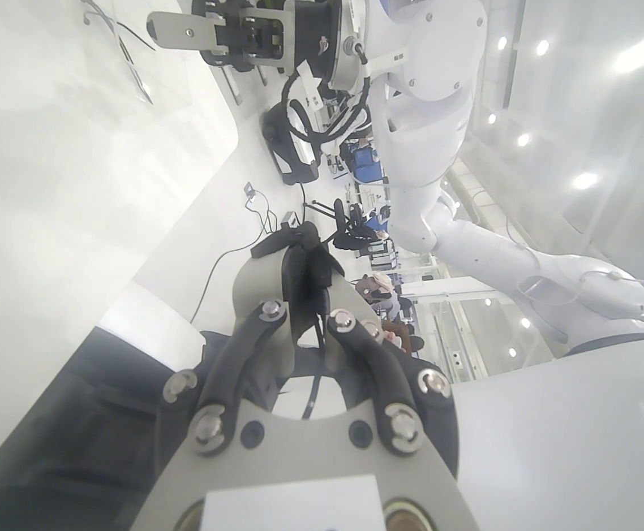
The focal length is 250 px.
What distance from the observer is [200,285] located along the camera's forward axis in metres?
1.279

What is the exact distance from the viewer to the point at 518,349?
436.4 centimetres

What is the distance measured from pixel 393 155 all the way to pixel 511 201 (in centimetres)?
617.7

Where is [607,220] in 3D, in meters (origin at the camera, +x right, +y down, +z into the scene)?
(4.186, -0.677, 3.841)

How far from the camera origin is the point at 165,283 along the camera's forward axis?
1091mm

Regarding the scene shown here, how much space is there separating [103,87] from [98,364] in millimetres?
526

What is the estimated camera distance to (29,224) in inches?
7.15

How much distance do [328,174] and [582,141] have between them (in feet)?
12.384

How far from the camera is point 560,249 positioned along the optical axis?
4.508 metres

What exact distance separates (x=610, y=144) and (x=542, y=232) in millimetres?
1603

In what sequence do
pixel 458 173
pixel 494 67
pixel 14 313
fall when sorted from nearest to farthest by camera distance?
pixel 14 313 < pixel 494 67 < pixel 458 173

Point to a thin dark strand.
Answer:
(314, 387)

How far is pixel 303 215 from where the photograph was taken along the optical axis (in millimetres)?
2756

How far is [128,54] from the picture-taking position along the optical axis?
0.907 ft

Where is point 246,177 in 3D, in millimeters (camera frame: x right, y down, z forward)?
(-559, -647, 1804)

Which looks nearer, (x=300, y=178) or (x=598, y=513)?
(x=598, y=513)

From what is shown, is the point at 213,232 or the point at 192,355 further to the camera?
the point at 213,232

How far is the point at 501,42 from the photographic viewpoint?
451.5 centimetres
